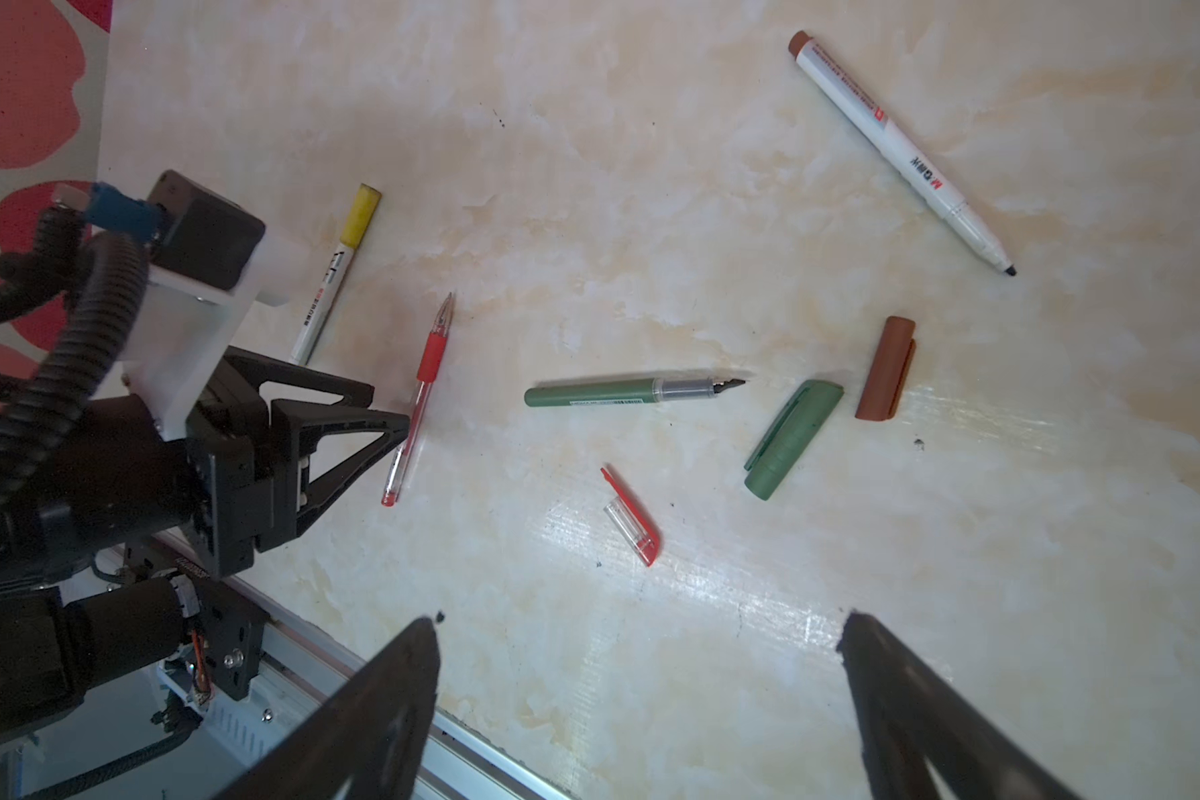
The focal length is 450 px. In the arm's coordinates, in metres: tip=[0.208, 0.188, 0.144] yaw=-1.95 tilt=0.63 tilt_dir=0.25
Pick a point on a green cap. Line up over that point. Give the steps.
Green cap: pixel (792, 440)
Going straight down, the gripper lands at: (744, 503)
Offset right in the image ≈ 0.024 m
Offset up in the image ≈ 0.030 m
Image right, in the arm's axes = (cos(yaw), sin(yaw)) = (cos(-1.95), sin(-1.95)) = (-0.370, -0.929)
Image up, in the arm's axes = (-sin(yaw), cos(yaw)) = (0.929, -0.370)
Move = offset right · image right + offset up · image up = 0.024 · (-0.370, -0.929) + 0.030 · (0.929, -0.370) = (0.019, -0.033) m
Target = tip + move = (0.208, 0.188) + (0.019, -0.033) = (0.227, 0.155) m
Distance to move = √(0.019² + (-0.033)²) = 0.038 m
Lined up before the move (within 0.02 m)? 0.038 ≥ 0.02, so no
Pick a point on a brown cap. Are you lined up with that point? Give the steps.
Brown cap: pixel (886, 370)
Going straight down, the gripper lands at: (744, 503)
Offset right in the image ≈ 0.060 m
Offset up in the image ≈ 0.057 m
Image right, in the arm's axes = (cos(yaw), sin(yaw)) = (cos(-1.95), sin(-1.95)) = (-0.370, -0.929)
Image up, in the arm's axes = (-sin(yaw), cos(yaw)) = (0.929, -0.370)
Move = offset right · image right + offset up · image up = 0.060 · (-0.370, -0.929) + 0.057 · (0.929, -0.370) = (0.031, -0.077) m
Target = tip + move = (0.208, 0.188) + (0.031, -0.077) = (0.239, 0.111) m
Distance to move = √(0.031² + (-0.077)²) = 0.083 m
Lined up (within 0.02 m)? 0.083 ≥ 0.02, so no
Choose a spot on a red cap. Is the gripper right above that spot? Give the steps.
Red cap: pixel (634, 519)
Going straight down, the gripper lands at: (744, 503)
Offset right in the image ≈ -0.056 m
Offset up in the image ≈ -0.013 m
Image right, in the arm's axes = (cos(yaw), sin(yaw)) = (cos(-1.95), sin(-1.95)) = (-0.370, -0.929)
Image up, in the arm's axes = (-sin(yaw), cos(yaw)) = (0.929, -0.370)
Move = offset right · image right + offset up · image up = -0.056 · (-0.370, -0.929) + (-0.013) · (0.929, -0.370) = (0.009, 0.057) m
Target = tip + move = (0.208, 0.188) + (0.009, 0.057) = (0.217, 0.245) m
Distance to move = √(0.009² + 0.057²) = 0.058 m
Lined up (within 0.02 m)? 0.058 ≥ 0.02, so no
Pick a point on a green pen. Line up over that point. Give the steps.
Green pen: pixel (618, 391)
Going straight down, the gripper lands at: (744, 503)
Offset right in the image ≈ -0.062 m
Offset up in the image ≈ 0.051 m
Image right, in the arm's axes = (cos(yaw), sin(yaw)) = (cos(-1.95), sin(-1.95)) = (-0.370, -0.929)
Image up, in the arm's axes = (-sin(yaw), cos(yaw)) = (0.929, -0.370)
Move = offset right · image right + offset up · image up = -0.062 · (-0.370, -0.929) + 0.051 · (0.929, -0.370) = (0.070, 0.039) m
Target = tip + move = (0.208, 0.188) + (0.070, 0.039) = (0.278, 0.227) m
Distance to move = √(0.070² + 0.039²) = 0.080 m
Lined up before the move (within 0.02 m)? 0.080 ≥ 0.02, so no
